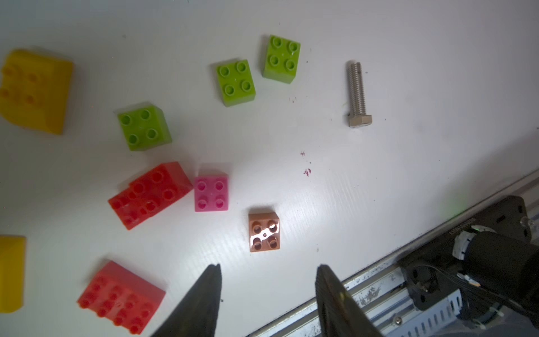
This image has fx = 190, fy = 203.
How wide is the pink square located at [212, 194] from the gripper's point of view? 31 millimetres
What's the straight distance from the pink square located at [212, 194] over to the brown square located at [263, 232]? 63 millimetres
